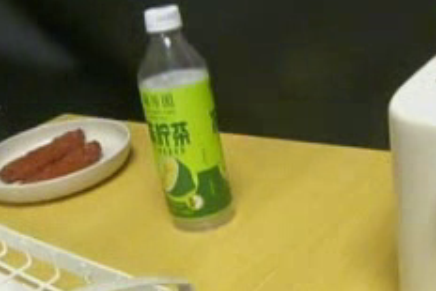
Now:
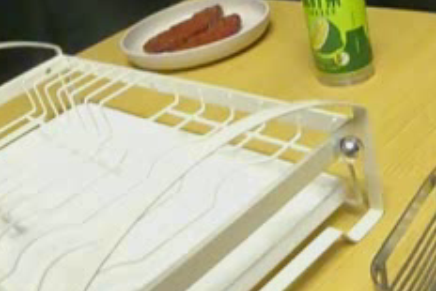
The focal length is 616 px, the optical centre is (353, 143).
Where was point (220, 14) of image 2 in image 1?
[81, 139]
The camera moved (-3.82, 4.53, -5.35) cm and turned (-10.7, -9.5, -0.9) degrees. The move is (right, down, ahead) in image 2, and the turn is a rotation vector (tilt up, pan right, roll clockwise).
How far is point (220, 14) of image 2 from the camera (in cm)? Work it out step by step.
Match in image 1: (81, 139)
Lens distortion: too large to triangulate
Depth by eye: about 78.4 cm
